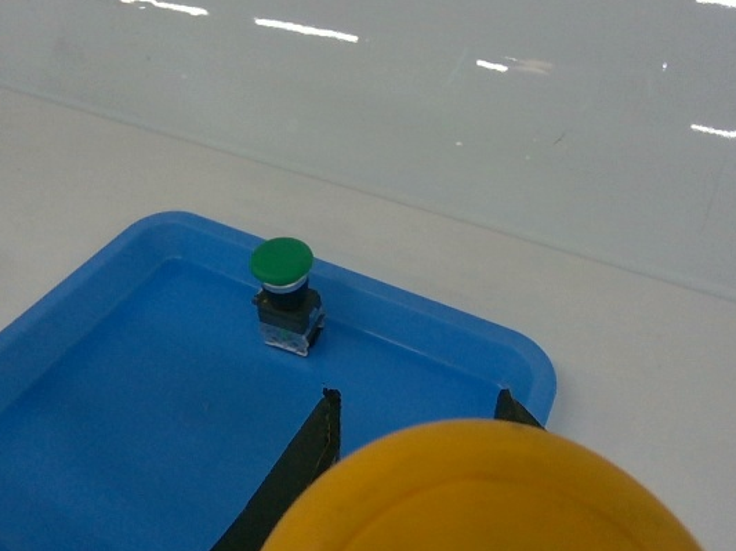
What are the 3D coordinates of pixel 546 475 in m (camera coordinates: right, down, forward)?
(0.022, 0.025, 0.068)

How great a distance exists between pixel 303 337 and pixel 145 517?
0.440 feet

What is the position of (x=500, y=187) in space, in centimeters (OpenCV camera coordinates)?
(11.0, -7.4, 46.3)

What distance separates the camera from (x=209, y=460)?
0.316 metres

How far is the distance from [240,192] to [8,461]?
11.10 inches

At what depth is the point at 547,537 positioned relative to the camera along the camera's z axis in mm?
62

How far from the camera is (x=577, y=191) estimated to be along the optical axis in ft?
1.437

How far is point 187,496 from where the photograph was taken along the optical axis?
0.300m

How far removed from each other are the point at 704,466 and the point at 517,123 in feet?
0.899

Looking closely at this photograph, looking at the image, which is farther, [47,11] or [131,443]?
[47,11]

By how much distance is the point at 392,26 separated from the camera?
1.497ft

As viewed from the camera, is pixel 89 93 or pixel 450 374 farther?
pixel 89 93

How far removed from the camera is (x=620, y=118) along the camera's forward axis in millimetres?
409

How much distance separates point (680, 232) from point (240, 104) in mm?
407

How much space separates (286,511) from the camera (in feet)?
0.224

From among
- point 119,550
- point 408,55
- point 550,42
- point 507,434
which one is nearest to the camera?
point 507,434

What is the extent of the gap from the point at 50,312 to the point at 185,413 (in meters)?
0.118

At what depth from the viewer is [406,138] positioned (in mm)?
484

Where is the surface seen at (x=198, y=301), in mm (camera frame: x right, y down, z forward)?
(-125, 20, 403)

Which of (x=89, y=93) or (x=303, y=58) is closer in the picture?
(x=303, y=58)

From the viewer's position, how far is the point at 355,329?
38.2cm

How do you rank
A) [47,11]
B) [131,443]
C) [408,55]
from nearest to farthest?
1. [131,443]
2. [408,55]
3. [47,11]

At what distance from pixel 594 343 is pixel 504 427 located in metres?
0.335
